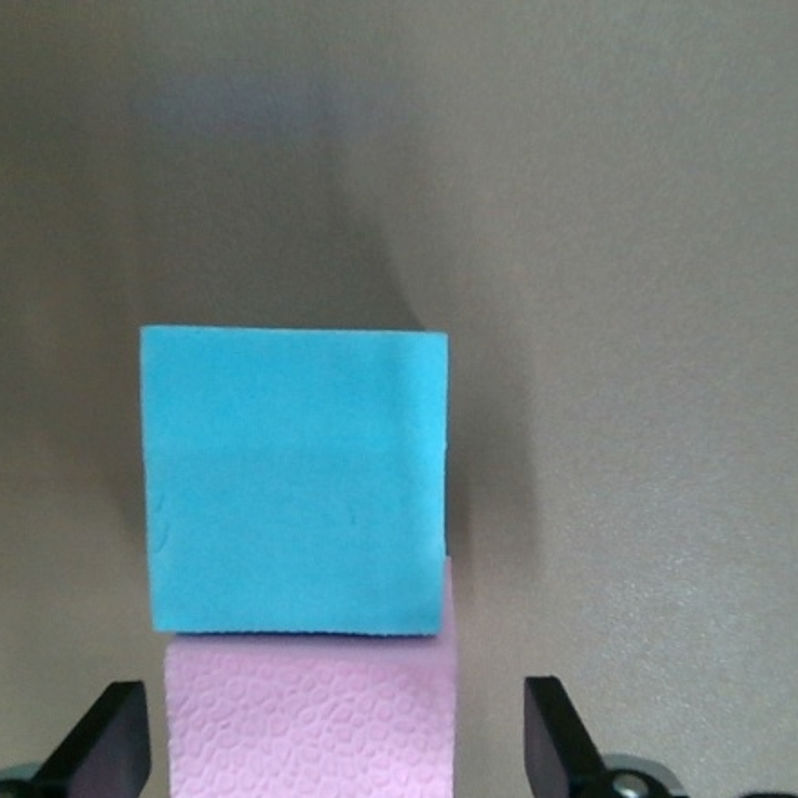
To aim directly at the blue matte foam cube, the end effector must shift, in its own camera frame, up.
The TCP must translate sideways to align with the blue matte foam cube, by 6 mm left.
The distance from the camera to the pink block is 139 mm.
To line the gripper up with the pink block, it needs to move 3 mm left.
